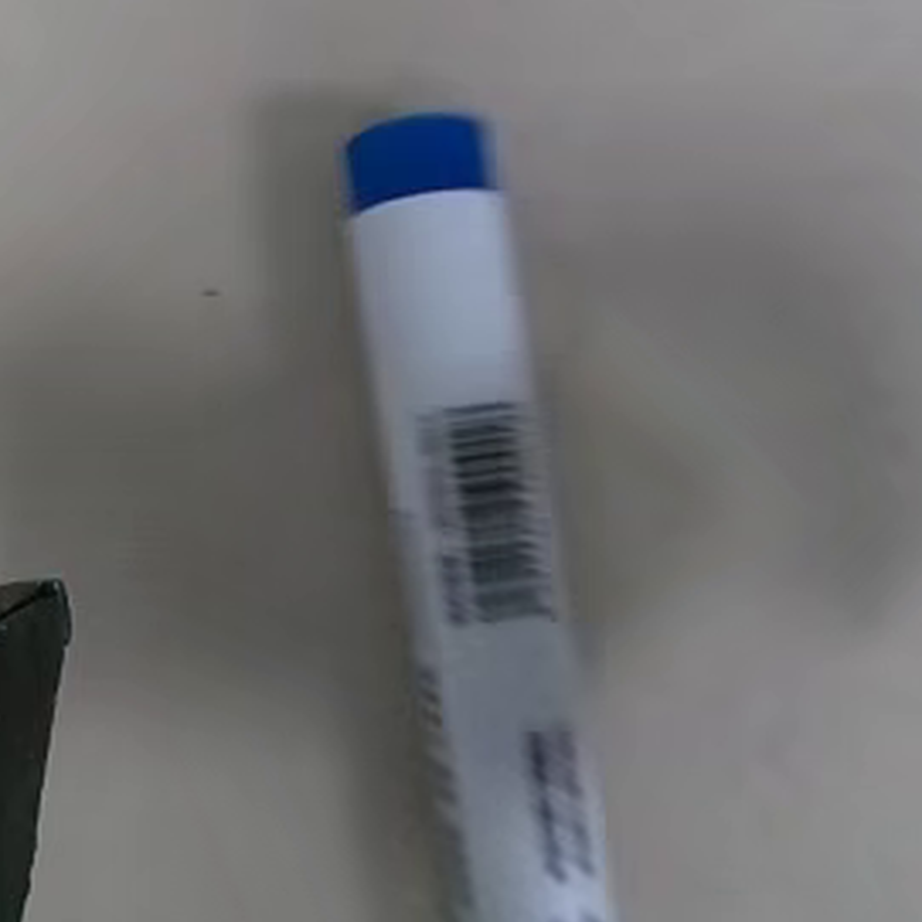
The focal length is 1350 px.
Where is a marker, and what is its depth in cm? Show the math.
Pixel: (491, 665)
Edges: (418, 692), (576, 667)
Apparent span = √((576 − 418)² + (692 − 667)²) = 160 px
True span ≈ 1.5 cm
Distance from the camera = focal length × true span / apparent span = 1350 × 1.5 / 160 = 12.7 cm
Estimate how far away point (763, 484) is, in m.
0.136
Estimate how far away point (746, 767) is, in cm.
13.4
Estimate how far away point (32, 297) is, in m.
0.138
